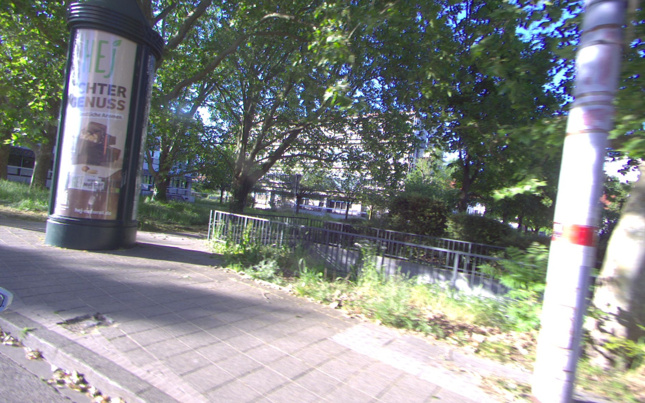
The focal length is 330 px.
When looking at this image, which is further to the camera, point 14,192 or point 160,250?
point 14,192

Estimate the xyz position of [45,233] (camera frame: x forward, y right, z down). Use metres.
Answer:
(7.59, -6.39, 0.51)

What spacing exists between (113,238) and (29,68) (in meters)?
5.04

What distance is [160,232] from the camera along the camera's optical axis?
10.7 meters

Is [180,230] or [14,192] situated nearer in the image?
[180,230]

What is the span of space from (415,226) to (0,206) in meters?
14.4

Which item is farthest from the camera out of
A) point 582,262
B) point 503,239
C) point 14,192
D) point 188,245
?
point 14,192

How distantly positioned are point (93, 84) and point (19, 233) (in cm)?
367

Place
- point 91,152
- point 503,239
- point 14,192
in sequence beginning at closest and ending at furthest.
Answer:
1. point 91,152
2. point 503,239
3. point 14,192

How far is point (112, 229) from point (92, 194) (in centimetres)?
71

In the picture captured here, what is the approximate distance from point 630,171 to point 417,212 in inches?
230

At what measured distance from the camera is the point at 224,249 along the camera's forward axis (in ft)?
26.9

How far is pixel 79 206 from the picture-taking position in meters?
6.17

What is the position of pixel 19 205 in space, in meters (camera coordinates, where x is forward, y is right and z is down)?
(11.43, -10.50, -0.17)

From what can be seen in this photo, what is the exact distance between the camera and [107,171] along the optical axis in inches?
249

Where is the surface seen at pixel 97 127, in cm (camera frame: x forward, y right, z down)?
(622, -425, -151)

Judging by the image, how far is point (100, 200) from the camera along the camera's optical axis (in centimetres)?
632

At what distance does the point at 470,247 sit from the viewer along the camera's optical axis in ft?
33.9

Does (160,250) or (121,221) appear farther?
(160,250)

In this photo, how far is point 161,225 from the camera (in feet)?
39.8

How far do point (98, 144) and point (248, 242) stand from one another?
11.5 feet

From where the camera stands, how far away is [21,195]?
13.7m

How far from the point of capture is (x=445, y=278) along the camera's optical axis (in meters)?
9.84
